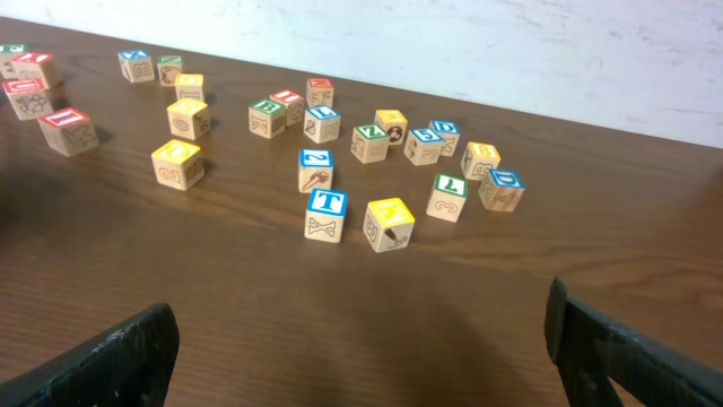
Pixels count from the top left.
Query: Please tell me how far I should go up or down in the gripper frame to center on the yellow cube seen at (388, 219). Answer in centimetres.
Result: down by 6.0 centimetres
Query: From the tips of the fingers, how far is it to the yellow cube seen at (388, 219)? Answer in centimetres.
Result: 19.2 centimetres
